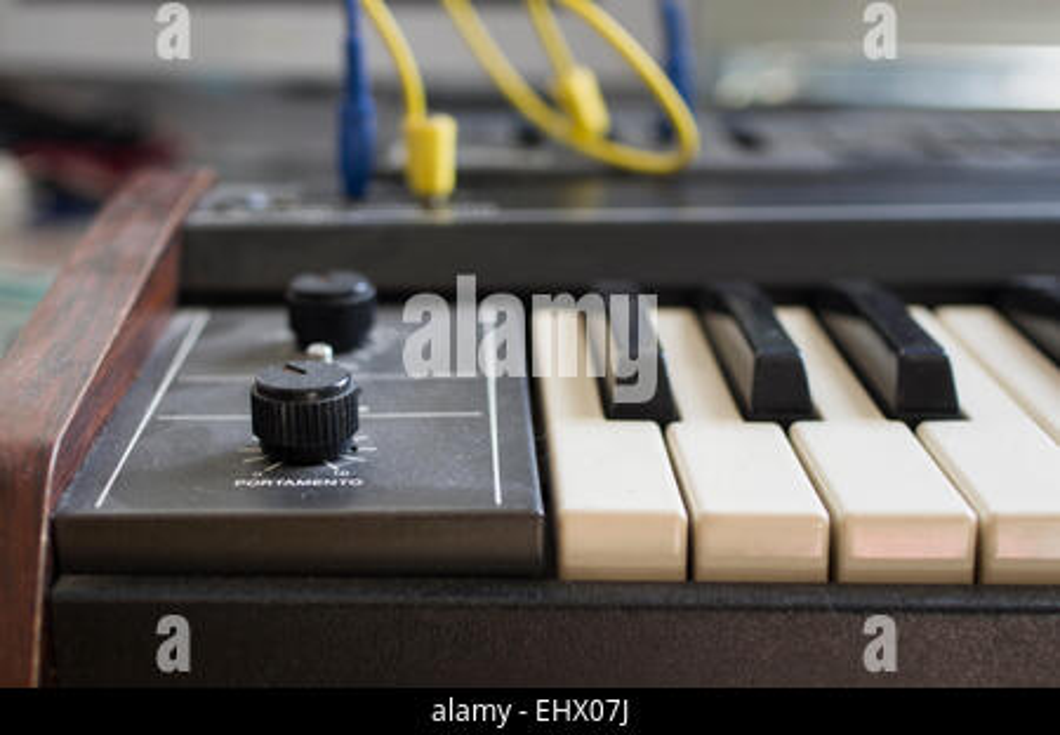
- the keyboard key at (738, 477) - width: 2.1 cm.
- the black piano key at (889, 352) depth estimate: 38.0 cm.
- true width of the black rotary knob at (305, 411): 1.9 cm.
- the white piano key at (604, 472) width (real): 2.1 cm.
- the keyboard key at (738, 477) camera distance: 34.0 cm.
